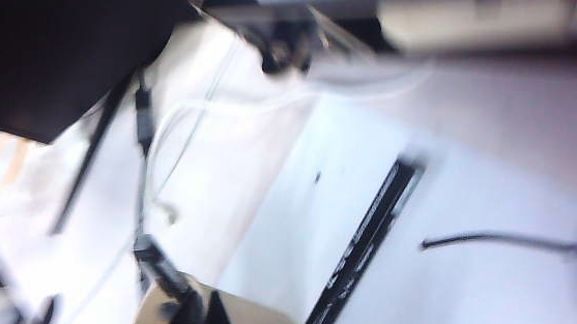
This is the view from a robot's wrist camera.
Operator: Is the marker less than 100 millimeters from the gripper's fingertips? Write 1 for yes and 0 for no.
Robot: 0
